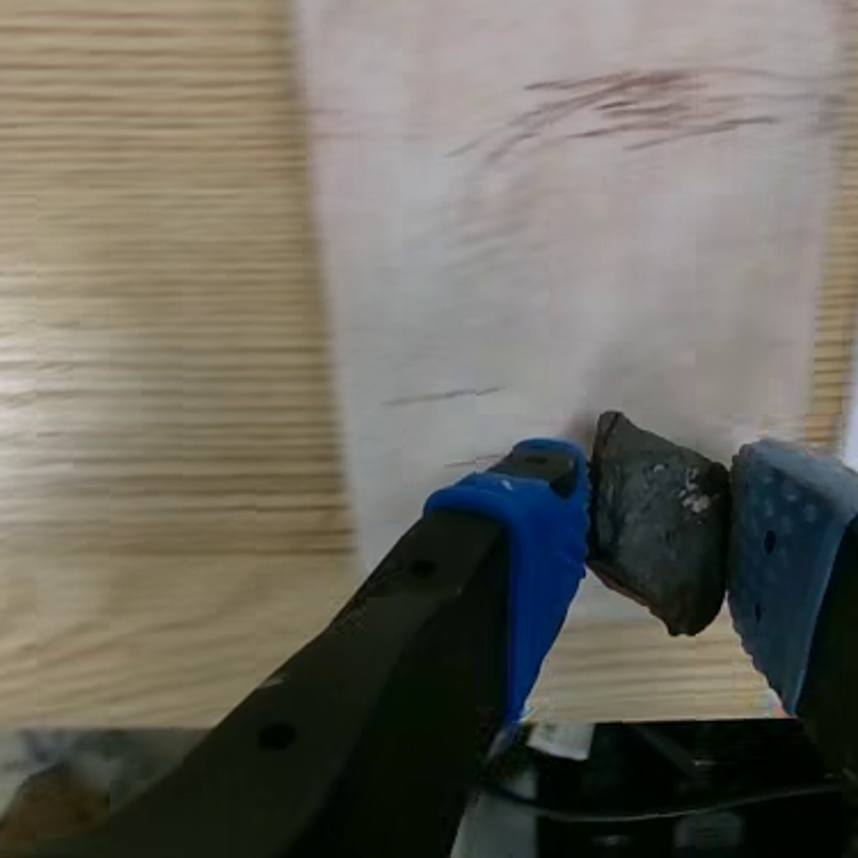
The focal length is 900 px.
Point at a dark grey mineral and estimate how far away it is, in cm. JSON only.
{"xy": [653, 527], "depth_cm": 14.3}
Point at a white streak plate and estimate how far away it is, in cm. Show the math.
Location: (573, 223)
Edges: (319, 232), (829, 232)
Span in the image = 829 - 319 = 510 px
Physical span ≈ 6.2 cm
Distance = focal length * physical span / span in the image = 900 * 6.2 / 510 = 10.9 cm
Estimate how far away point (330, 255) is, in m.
0.110
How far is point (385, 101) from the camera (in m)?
0.101
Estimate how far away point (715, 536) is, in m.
0.143
